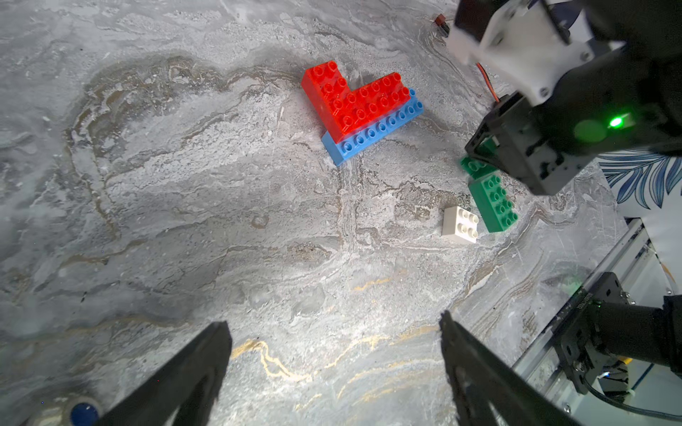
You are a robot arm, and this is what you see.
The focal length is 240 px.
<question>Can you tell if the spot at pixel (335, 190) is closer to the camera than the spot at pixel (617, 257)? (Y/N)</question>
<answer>Y</answer>
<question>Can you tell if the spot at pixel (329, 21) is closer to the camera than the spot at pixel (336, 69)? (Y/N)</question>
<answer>N</answer>
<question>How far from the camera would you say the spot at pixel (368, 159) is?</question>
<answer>257 mm</answer>
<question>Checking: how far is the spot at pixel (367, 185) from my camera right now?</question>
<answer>250 mm</answer>
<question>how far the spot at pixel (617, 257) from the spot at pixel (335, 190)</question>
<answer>535 mm</answer>
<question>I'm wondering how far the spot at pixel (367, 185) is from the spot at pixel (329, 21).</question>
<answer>187 mm</answer>
